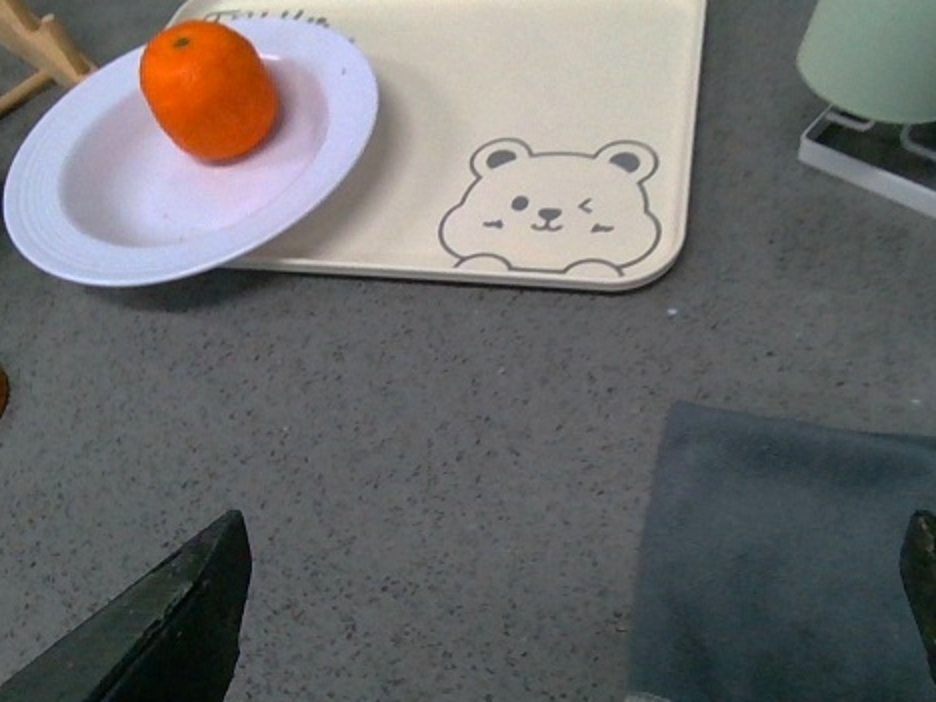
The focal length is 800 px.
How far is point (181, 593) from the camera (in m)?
0.08
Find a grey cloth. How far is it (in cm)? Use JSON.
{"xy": [775, 635], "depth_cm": 28.1}
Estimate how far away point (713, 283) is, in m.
0.39
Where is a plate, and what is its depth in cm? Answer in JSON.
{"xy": [107, 205], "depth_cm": 47.8}
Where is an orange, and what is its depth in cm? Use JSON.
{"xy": [209, 93], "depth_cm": 44.3}
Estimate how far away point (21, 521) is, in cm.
37.3
